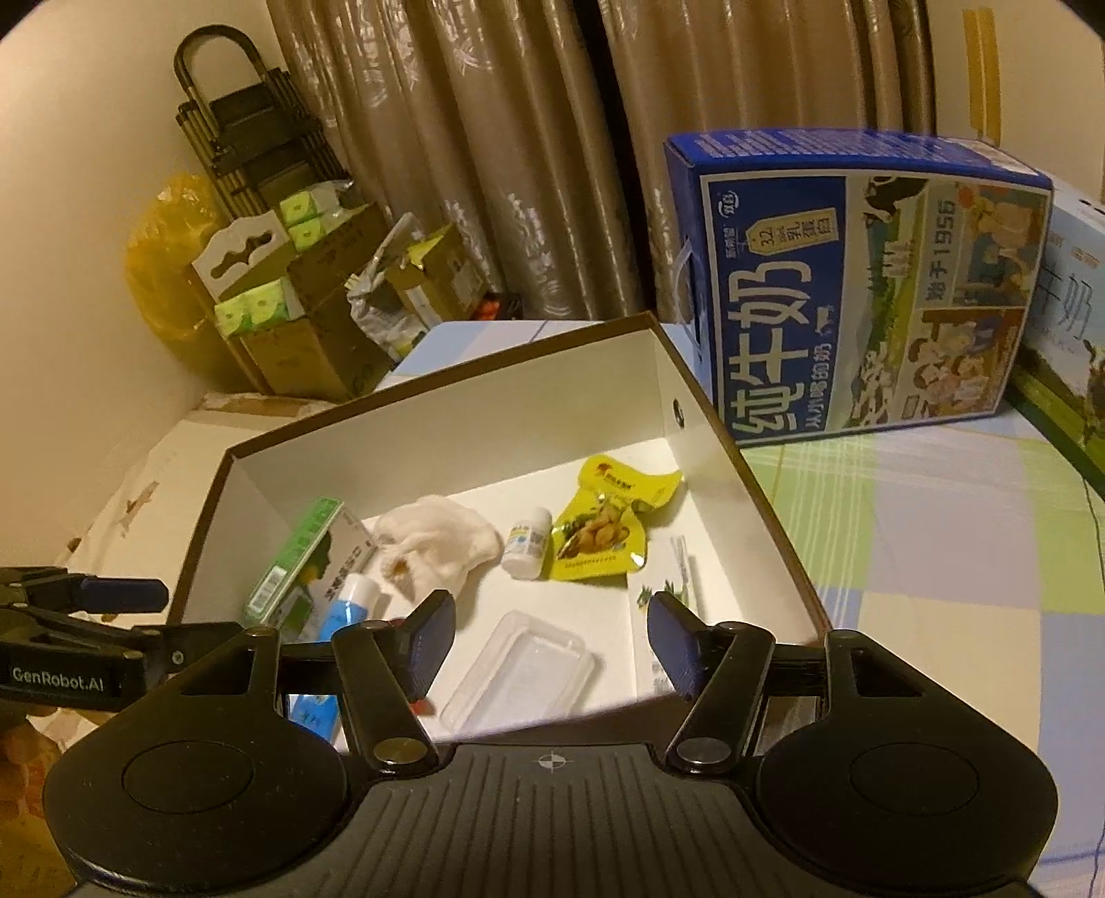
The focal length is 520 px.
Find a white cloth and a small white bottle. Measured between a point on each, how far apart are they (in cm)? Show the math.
White cloth: at (442, 535), depth ~ 33.8 cm
Small white bottle: at (526, 543), depth ~ 34.6 cm
Offset in the image plane ~ 5.6 cm
Depth offset = 34.6 - 33.8 = 0.8 cm
Distance = sqrt(offset in the image plane**2 + depth offset**2) = sqrt(5.6**2 + 0.8**2) = 5.7 cm
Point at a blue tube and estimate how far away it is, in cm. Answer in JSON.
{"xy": [350, 607], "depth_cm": 34.0}
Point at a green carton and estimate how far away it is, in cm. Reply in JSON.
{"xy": [294, 560], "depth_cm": 34.0}
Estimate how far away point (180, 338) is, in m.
1.20
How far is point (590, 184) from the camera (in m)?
1.27
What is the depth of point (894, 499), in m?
0.32
